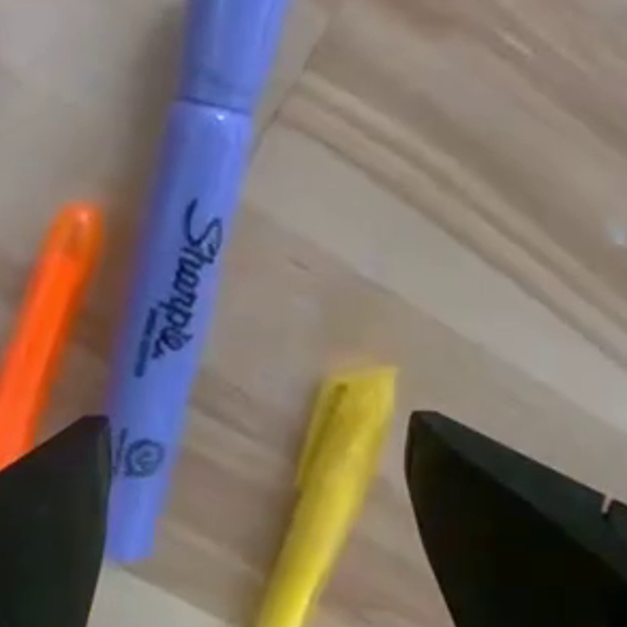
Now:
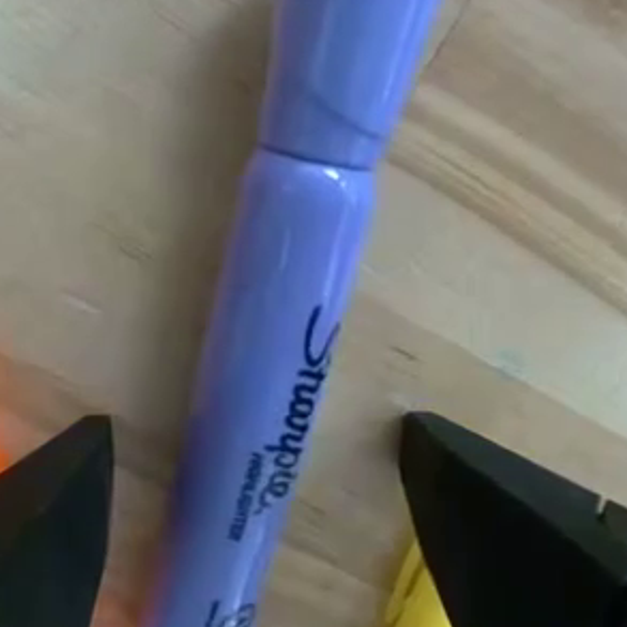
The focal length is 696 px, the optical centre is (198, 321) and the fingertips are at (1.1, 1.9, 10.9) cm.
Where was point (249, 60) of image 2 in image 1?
[170, 47]
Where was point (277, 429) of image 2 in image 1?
[167, 291]
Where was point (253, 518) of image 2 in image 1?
[151, 361]
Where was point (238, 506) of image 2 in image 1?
[140, 350]
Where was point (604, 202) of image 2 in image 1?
[434, 154]
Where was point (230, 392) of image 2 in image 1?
[145, 274]
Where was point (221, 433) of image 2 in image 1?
[137, 305]
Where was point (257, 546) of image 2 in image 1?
[162, 391]
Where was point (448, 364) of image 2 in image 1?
[332, 274]
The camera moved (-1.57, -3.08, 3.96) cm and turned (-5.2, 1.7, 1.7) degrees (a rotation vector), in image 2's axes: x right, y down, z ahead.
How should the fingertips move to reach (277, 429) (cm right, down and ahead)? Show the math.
In image 1: (167, 291)
Lens distortion: small
Corrected for the turn = (167, 291) rotated by (5.2, -1.7, -1.7) degrees = (144, 228)
Shift in y = 228 - 429 = -201 px
Pixels from centre = 228 - 321 = -93 px
Depth = (focal length × move down - pixels from centre × move ahead) / shift = (696 × (-3.08) - (-93) × 3.96) / (-201) = (-2143.68 - (-368.28)) / (-201) = -1775.4 / (-201) = 8.8 cm
Right of the camera = (x - centre x) × depth / focal length = (277 - 198) × 8.8 / 696 = 1.0 cm
Down from the camera = (y - centre y) × depth / focal length = (429 - 321) × 8.8 / 696 = 1.4 cm
Offset = (right, down, depth) - fingertips = (1.0, 1.4, 8.8) - (1.1, 1.9, 10.9) = (-0.1, -0.5, -2.1) cm
Would the fingertips close on that exact spot? maybe
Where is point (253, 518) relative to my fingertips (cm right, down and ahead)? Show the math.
In image 1: (151, 361)
Lens distortion: small
Corrected for the turn = (151, 361) rotated by (5.2, -1.7, -1.7) degrees = (131, 299)
Shift in y = 299 - 518 = -219 px
Pixels from centre = 299 - 321 = -22 px
Depth = (focal length × move down - pixels from centre × move ahead) / shift = (696 × (-3.08) - (-22) × 3.96) / (-219) = (-2143.68 - (-87.12)) / (-219) = -2056.56 / (-219) = 9.4 cm
Right of the camera = (x - centre x) × depth / focal length = (253 - 198) × 9.4 / 696 = 0.7 cm
Down from the camera = (y - centre y) × depth / focal length = (518 - 321) × 9.4 / 696 = 2.7 cm
Offset = (right, down, depth) - fingertips = (0.7, 2.7, 9.4) - (1.1, 1.9, 10.9) = (-0.4, 0.8, -1.5) cm
Would the fingertips close on that exact spot? yes
